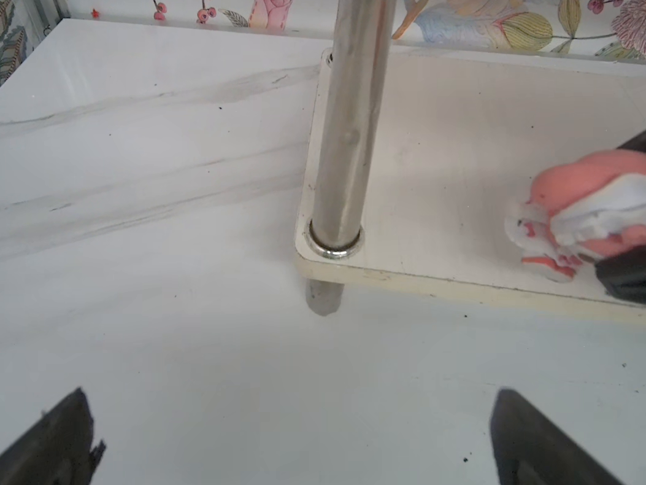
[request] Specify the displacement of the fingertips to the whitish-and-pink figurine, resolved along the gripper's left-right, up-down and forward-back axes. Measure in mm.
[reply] Right by 94 mm, then up by 29 mm, then forward by 43 mm.
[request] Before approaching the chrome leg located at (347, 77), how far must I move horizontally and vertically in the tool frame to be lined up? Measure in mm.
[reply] Right by 19 mm, then up by 53 mm.
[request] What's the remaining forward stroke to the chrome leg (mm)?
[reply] 83 mm.
